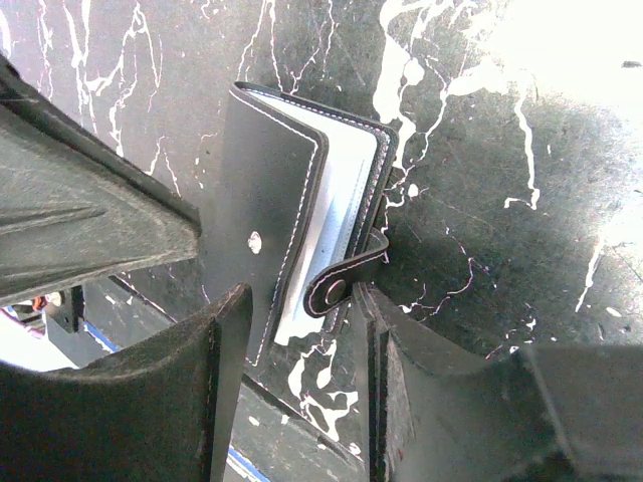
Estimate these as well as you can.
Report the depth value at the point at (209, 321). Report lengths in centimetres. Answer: about 9.8 cm
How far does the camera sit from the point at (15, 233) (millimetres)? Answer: about 125 mm
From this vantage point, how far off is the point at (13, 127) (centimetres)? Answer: about 11.1 cm
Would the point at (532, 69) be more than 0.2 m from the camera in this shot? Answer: nope
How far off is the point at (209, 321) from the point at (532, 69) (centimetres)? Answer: about 12.4 cm
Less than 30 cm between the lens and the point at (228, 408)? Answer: yep
